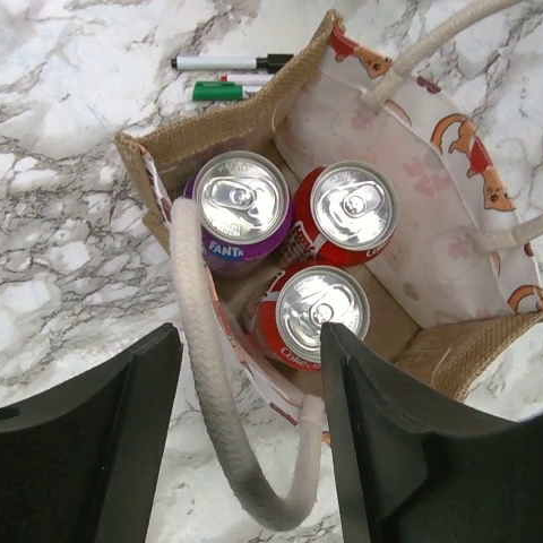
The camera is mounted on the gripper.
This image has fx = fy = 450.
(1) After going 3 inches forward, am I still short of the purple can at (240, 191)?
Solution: Yes
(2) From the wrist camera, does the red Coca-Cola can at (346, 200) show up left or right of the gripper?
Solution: Right
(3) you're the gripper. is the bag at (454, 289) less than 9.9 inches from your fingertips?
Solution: Yes
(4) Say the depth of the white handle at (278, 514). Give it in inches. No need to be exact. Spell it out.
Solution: Five inches
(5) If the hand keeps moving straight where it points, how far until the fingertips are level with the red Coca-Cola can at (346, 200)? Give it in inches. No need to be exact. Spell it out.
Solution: Five inches
